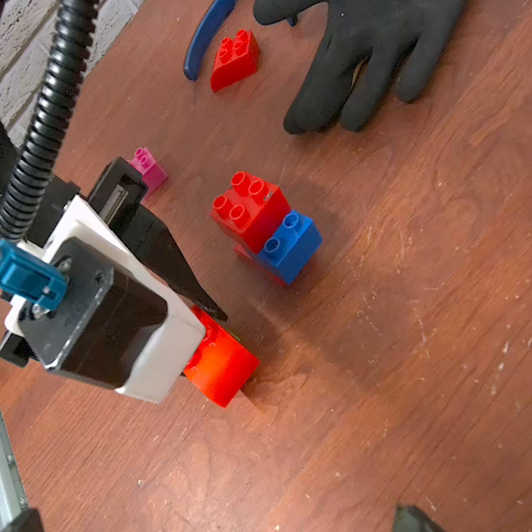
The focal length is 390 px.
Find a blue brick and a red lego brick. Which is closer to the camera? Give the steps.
Blue brick: at (292, 244), depth: about 20.5 cm
Red lego brick: at (238, 51), depth: about 33.9 cm
Depths: 20.5 < 33.9
Closer: blue brick
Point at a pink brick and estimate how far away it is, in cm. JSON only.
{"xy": [158, 178], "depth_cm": 34.8}
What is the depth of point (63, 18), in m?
0.093
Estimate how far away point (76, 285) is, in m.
0.122
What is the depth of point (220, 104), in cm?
35.6
